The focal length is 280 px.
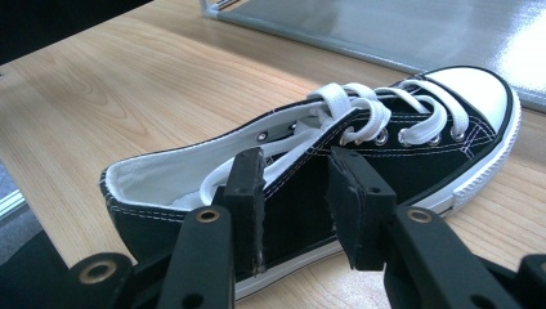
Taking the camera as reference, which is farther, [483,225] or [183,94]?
[183,94]

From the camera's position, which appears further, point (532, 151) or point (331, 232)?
point (532, 151)

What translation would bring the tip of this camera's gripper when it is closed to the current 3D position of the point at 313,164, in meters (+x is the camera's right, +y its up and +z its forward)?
(0.009, 0.002, 0.010)

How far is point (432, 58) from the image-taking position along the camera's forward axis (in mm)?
280

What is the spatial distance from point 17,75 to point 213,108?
29.1 cm

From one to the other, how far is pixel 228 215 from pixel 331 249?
0.089 metres

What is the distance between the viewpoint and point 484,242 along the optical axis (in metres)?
0.158

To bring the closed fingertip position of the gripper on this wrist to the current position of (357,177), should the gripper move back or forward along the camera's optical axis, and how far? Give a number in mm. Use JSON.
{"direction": "back", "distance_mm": 32}

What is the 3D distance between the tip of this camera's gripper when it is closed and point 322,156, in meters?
0.017

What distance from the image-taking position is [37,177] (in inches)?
9.07

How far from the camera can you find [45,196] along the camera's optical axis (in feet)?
0.707

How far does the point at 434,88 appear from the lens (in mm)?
162

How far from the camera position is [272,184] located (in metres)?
0.121

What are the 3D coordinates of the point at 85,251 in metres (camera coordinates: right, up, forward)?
(-0.122, -0.063, 0.181)

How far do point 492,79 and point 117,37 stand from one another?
1.443ft

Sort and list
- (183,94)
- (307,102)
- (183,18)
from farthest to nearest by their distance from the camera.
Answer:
(183,18) > (183,94) > (307,102)

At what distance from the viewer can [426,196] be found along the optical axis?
0.476 ft

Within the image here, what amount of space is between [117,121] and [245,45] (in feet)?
0.557

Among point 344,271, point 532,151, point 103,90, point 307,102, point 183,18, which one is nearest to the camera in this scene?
point 307,102

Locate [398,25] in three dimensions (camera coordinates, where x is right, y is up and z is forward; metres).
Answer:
(0.150, 0.154, 0.332)

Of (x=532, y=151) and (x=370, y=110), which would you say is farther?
(x=532, y=151)

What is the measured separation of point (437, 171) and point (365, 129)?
6.3cm

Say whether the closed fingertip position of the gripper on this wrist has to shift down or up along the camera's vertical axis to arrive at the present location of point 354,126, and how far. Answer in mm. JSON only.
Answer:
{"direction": "up", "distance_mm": 19}

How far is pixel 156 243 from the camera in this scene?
0.298 ft

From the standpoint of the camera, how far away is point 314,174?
0.411 feet

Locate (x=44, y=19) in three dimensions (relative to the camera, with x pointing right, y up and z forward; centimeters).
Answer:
(-61.3, 36.1, 74.8)
